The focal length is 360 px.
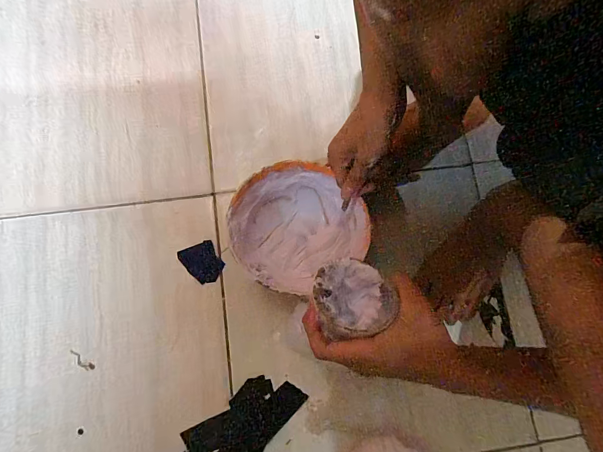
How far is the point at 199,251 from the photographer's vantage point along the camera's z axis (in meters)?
0.52

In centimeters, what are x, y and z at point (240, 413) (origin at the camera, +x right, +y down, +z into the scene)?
(-8.1, 25.0, 47.6)

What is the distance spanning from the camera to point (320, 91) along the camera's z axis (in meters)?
0.60

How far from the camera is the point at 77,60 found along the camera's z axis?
584 millimetres

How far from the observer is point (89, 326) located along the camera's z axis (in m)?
0.49

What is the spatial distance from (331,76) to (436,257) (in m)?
0.34

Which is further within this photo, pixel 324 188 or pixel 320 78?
pixel 320 78

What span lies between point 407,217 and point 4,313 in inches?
22.98

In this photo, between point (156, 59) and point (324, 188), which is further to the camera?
point (156, 59)

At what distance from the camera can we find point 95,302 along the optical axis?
50.2 cm

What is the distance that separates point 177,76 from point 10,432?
559mm

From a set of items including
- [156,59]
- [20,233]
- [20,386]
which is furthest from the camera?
[156,59]

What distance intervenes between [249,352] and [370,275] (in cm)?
22.3

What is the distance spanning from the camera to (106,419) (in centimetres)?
47.2

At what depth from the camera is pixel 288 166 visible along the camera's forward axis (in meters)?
0.47

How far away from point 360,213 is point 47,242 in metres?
0.45

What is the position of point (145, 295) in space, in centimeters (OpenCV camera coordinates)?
(-22.0, 9.7, 50.3)

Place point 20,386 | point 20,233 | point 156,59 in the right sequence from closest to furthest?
point 20,386 < point 20,233 < point 156,59

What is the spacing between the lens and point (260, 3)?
61.1 centimetres

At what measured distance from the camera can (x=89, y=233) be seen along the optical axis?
0.52 meters

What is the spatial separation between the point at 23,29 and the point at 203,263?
0.50 meters

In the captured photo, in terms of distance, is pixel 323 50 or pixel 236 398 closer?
pixel 236 398

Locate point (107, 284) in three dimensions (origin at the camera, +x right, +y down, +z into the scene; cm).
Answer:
(-27.5, 8.3, 50.6)
